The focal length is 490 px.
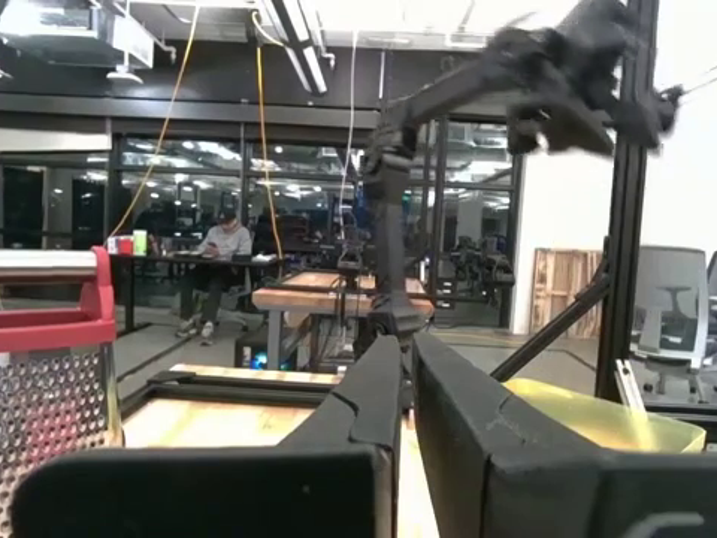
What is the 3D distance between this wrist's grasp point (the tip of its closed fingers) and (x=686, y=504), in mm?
74

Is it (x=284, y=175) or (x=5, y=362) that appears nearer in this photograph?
(x=5, y=362)

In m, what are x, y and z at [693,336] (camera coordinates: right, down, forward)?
(1.939, 0.393, 2.740)

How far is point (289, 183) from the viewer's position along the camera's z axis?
488.5 cm

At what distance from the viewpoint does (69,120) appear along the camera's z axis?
4887mm

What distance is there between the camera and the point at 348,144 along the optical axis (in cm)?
474.5

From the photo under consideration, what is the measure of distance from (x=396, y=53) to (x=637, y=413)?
481.1 cm

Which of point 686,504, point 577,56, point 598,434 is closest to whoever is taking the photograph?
point 686,504

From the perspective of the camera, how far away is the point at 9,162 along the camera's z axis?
4.872m

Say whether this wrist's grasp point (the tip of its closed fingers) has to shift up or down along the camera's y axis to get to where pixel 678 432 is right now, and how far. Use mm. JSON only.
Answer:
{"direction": "down", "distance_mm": 185}

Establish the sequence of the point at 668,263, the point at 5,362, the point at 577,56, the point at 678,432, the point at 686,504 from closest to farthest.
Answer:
1. the point at 686,504
2. the point at 5,362
3. the point at 577,56
4. the point at 678,432
5. the point at 668,263

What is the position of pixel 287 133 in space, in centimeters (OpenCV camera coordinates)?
(-71.3, -135.6, 487.9)

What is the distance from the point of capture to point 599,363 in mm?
764

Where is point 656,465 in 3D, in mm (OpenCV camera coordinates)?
(22, 15, 35)

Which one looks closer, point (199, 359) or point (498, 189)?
point (199, 359)

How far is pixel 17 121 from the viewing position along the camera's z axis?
16.011ft

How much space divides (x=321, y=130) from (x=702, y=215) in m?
3.420

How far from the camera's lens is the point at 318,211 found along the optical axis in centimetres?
487.2

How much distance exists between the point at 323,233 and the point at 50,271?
14.797 ft

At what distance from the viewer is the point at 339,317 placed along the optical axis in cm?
206.1

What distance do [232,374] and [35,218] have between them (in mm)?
5015

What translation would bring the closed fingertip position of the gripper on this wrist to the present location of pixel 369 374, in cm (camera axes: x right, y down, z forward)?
(-1.0, -0.2, -2.6)

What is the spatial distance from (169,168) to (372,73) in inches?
88.81

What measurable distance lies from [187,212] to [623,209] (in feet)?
15.437

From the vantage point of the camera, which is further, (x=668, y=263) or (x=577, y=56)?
(x=668, y=263)

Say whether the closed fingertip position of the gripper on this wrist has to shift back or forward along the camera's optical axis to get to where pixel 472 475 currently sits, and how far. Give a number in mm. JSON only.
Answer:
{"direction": "back", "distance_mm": 44}

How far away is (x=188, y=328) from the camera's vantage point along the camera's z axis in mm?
4426
